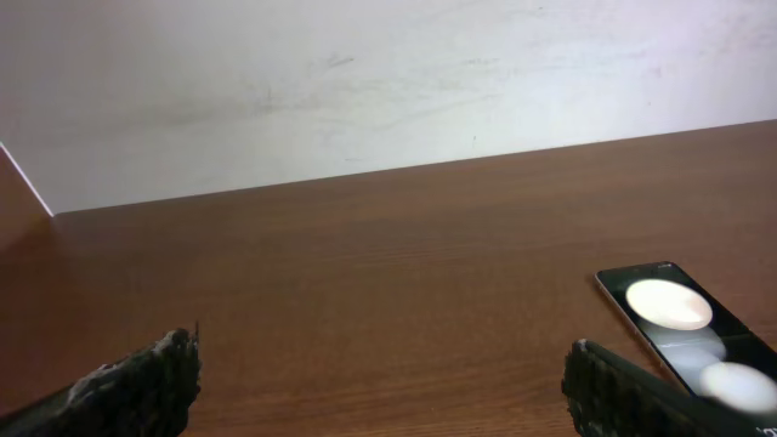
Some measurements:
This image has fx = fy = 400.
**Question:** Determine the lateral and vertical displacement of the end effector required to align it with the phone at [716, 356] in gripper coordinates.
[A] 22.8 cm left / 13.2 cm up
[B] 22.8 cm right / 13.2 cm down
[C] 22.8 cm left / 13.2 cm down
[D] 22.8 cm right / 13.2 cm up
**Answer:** B

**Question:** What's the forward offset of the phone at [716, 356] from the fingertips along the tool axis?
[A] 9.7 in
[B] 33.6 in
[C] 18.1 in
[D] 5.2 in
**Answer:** D

